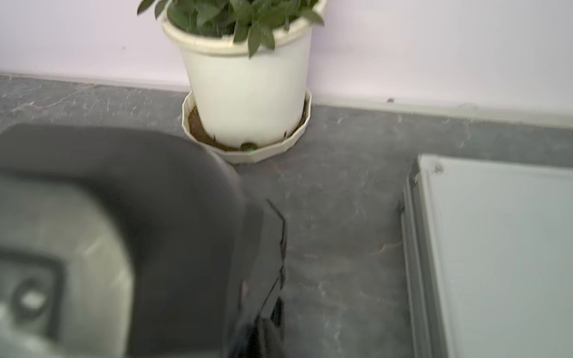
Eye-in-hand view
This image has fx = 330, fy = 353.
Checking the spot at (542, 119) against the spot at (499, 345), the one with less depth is the spot at (499, 345).
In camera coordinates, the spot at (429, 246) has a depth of 0.257 m.
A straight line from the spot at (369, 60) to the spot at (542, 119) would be 0.187 m long.
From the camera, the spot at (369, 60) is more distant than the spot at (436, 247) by 0.182 m.
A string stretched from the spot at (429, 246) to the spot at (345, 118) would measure 0.206 m.
